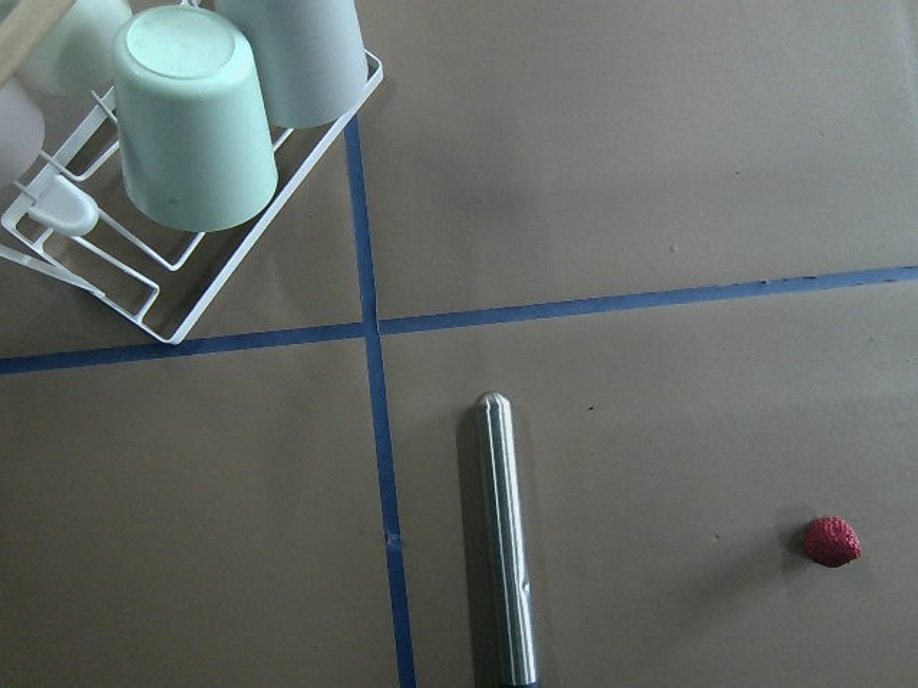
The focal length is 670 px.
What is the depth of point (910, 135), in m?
0.466
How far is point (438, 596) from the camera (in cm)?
41.2
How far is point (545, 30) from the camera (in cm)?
45.6
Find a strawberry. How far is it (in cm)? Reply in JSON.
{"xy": [829, 539], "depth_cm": 40.7}
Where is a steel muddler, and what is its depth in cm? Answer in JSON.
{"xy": [507, 545], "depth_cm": 40.3}
